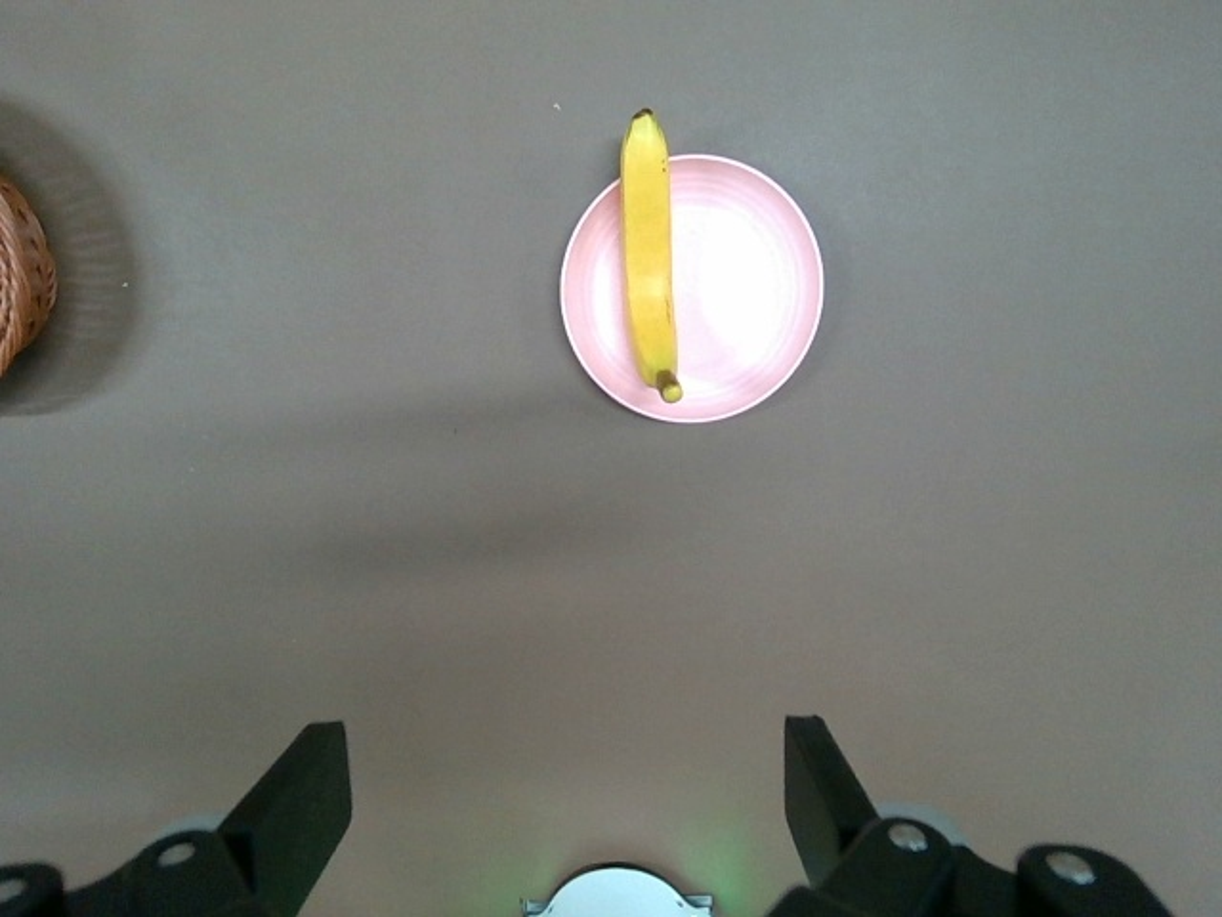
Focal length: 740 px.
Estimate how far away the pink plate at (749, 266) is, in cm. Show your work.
Actual span ≈ 19.7 cm
Opposite edges: (571, 343), (814, 238)
Span in pixels = √((814 − 571)² + (343 − 238)²) = 265 px
Depth = focal length × actual span / span in pixels = 740 × 19.7 / 265 = 55.0 cm
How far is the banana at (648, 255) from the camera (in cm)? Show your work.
Actual span ≈ 18.4 cm
Opposite edges: (640, 112), (657, 388)
Span in pixels = √((657 − 640)² + (388 − 112)²) = 277 px
Depth = focal length × actual span / span in pixels = 740 × 18.4 / 277 = 49.2 cm
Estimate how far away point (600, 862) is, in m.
0.704
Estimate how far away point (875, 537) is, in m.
0.615
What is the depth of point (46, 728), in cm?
69.3
